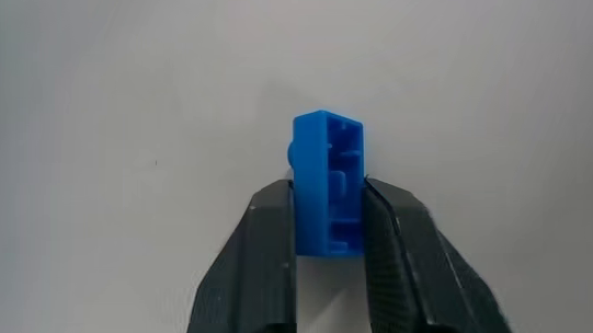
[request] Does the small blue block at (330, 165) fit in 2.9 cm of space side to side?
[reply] Yes
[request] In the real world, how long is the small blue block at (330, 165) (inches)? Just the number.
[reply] 1.2
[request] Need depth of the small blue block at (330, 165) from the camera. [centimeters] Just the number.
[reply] 10.1
